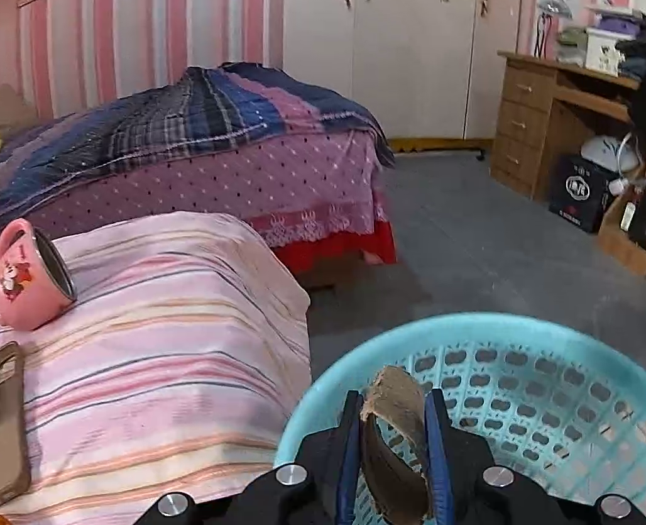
> The spot at pixel (286, 77) vs the spot at pixel (503, 429), which is nearer the lens?
the spot at pixel (503, 429)
> The spot at pixel (384, 328) vs the spot at pixel (531, 29), which is nearer the lens?
the spot at pixel (384, 328)
> The spot at pixel (642, 127) vs the spot at pixel (76, 451), which is nearer the lens?
the spot at pixel (76, 451)
> Distance of the spot at pixel (579, 195) from the lens?
approximately 145.2 centimetres
> how far away is the spot at pixel (642, 127) from the spot at pixel (286, 77)
approximately 152.0 centimetres
